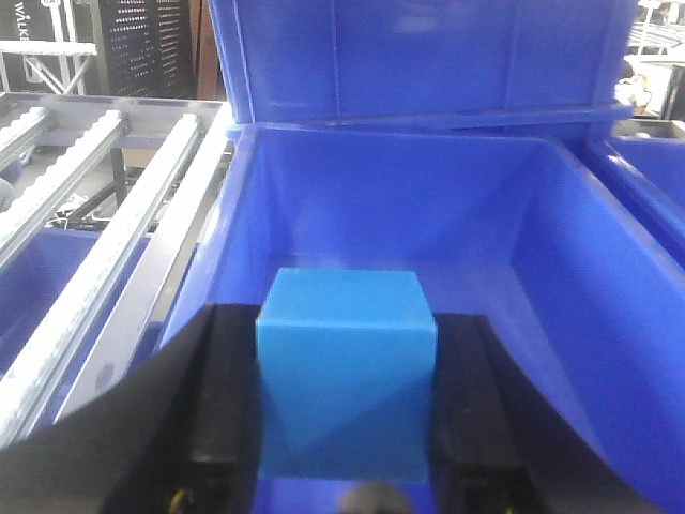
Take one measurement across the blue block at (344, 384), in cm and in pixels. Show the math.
Actual span ≈ 4.5 cm
Edge pixels: (342, 480), (348, 271)
Span in the image = √((348 − 342)² + (480 − 271)²) = 209 px
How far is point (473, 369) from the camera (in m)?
0.091
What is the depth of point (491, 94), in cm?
60.4
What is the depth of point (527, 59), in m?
0.583
